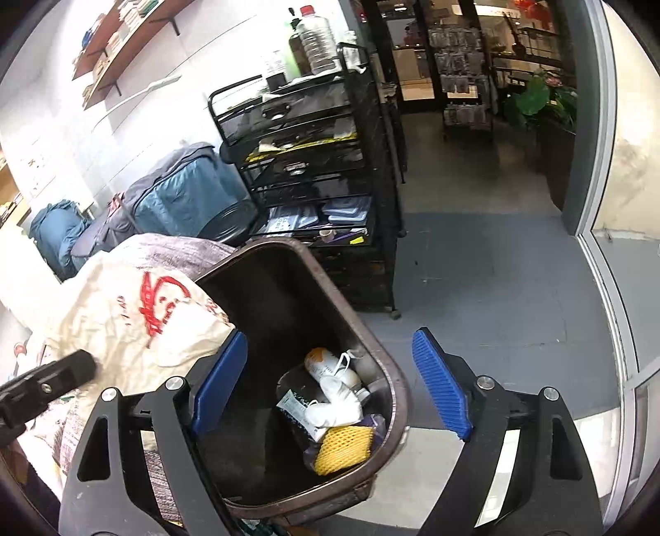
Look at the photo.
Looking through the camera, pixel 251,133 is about 523 mm away.
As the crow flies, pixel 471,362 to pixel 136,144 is 2208 mm.
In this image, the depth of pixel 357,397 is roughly 398 mm.
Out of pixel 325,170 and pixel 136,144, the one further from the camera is pixel 136,144.
